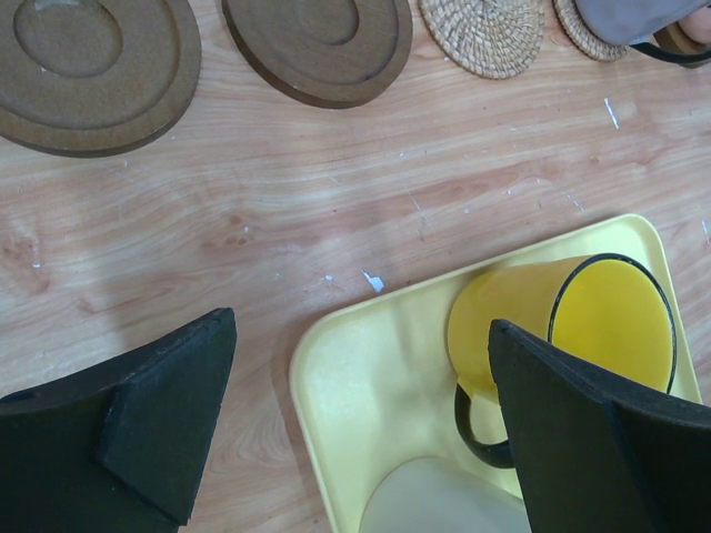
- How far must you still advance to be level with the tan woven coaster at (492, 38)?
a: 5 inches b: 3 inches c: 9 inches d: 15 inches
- c
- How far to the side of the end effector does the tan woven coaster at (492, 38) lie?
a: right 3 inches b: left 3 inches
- a
